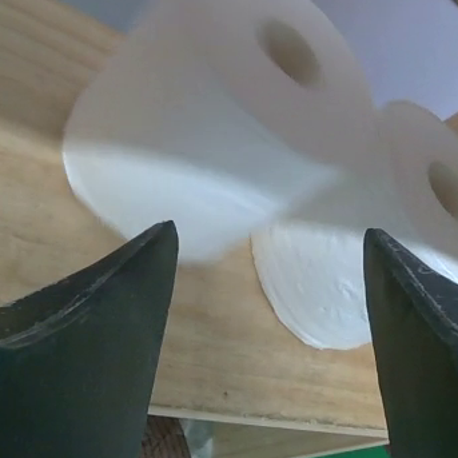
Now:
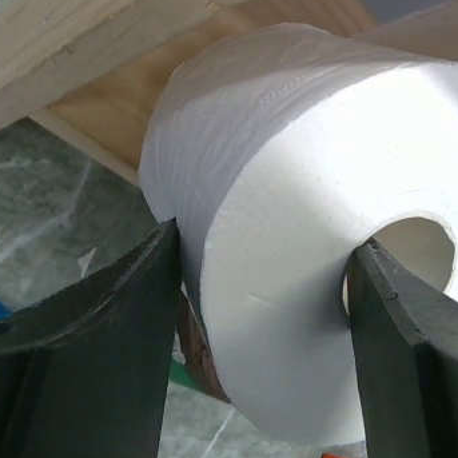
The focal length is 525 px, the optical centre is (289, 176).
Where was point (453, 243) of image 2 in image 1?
moved
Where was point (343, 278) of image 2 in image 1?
moved
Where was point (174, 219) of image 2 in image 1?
moved
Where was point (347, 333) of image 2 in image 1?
moved
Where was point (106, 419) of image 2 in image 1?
on the gripper
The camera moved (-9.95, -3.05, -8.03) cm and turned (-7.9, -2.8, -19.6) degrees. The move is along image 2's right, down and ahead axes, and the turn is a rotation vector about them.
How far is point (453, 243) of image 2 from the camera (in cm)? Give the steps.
In image 1: it moved, so can't triangulate
Depth: about 13.9 cm
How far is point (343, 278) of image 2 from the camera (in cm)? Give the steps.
In image 1: it moved, so can't triangulate
Depth: about 13.0 cm
